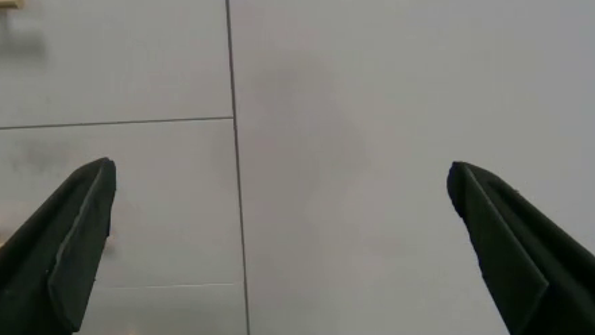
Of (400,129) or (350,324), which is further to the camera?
(350,324)

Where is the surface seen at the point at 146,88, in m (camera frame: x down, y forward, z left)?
(-0.064, 0.350, 0.123)

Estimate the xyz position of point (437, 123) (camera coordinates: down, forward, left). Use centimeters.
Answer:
(-4.0, 42.6, -13.0)

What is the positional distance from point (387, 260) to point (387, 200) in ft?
0.305

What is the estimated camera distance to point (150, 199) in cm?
42.2

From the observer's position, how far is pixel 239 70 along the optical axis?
355 millimetres

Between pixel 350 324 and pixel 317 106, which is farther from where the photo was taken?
pixel 350 324

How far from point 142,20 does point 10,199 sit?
22.8cm

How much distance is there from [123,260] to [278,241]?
0.173 metres

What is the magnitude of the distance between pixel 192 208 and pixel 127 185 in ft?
0.225

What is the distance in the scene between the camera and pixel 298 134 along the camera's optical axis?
40.6cm

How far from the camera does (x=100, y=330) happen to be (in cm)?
54.4

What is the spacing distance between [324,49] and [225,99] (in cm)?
9.0

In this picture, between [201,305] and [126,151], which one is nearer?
[126,151]

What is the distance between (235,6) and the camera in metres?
0.320

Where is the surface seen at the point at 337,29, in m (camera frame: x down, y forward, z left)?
(-0.106, 0.347, -0.030)

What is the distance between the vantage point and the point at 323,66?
1.205 ft

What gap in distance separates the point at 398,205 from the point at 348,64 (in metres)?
0.177

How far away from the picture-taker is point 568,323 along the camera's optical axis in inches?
3.16

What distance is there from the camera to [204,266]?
49.4cm

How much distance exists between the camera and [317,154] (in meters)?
0.424
